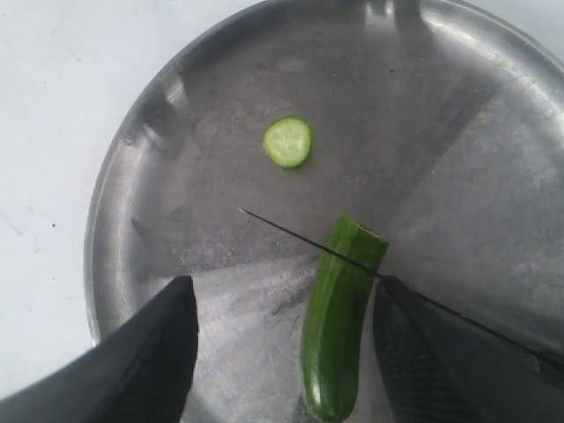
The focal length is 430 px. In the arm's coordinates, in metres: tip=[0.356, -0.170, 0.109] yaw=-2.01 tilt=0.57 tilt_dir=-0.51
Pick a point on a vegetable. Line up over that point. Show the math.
Vegetable: pixel (331, 330)
Where the gripper would land: (275, 298)
Error right in the image: about 0.021 m
Error up in the image: about -0.011 m
Image right, in the arm's axes = (cos(yaw), sin(yaw)) = (cos(-2.01), sin(-2.01)) = (-0.425, -0.905)
Image up, in the arm's axes = (-sin(yaw), cos(yaw)) = (0.905, -0.425)
Move = error right * image right + error up * image up = 0.021 * (-0.425, -0.905) + (-0.011) * (0.905, -0.425) = (-0.019, -0.014) m
Target = tip + move = (0.356, -0.170) + (-0.019, -0.014) = (0.337, -0.184) m
Length of the move = sqrt((-0.019)^2 + (-0.014)^2) = 0.024 m
Lined up before the move (within 0.02 m)? 0.024 >= 0.02, so no
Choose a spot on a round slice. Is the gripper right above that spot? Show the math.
Round slice: pixel (286, 143)
Where the gripper would land: (275, 298)
Error right in the image: about 0.004 m
Error up in the image: about 0.073 m
Image right, in the arm's axes = (cos(yaw), sin(yaw)) = (cos(-2.01), sin(-2.01)) = (-0.425, -0.905)
Image up, in the arm's axes = (-sin(yaw), cos(yaw)) = (0.905, -0.425)
Move = error right * image right + error up * image up = 0.004 * (-0.425, -0.905) + 0.073 * (0.905, -0.425) = (0.064, -0.035) m
Target = tip + move = (0.356, -0.170) + (0.064, -0.035) = (0.420, -0.205) m
Length of the move = sqrt(0.064^2 + (-0.035)^2) = 0.073 m
Lined up (within 0.02 m)? 0.073 >= 0.02, so no
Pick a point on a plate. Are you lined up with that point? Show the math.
Plate: pixel (432, 105)
Where the gripper would land: (275, 298)
Error right in the image: about 0.078 m
Error up in the image: about 0.094 m
Image right, in the arm's axes = (cos(yaw), sin(yaw)) = (cos(-2.01), sin(-2.01)) = (-0.425, -0.905)
Image up, in the arm's axes = (-sin(yaw), cos(yaw)) = (0.905, -0.425)
Move = error right * image right + error up * image up = 0.078 * (-0.425, -0.905) + 0.094 * (0.905, -0.425) = (0.052, -0.111) m
Target = tip + move = (0.356, -0.170) + (0.052, -0.111) = (0.408, -0.281) m
Length of the move = sqrt(0.052^2 + (-0.111)^2) = 0.123 m
Lined up (within 0.02 m)? 0.123 >= 0.02, so no
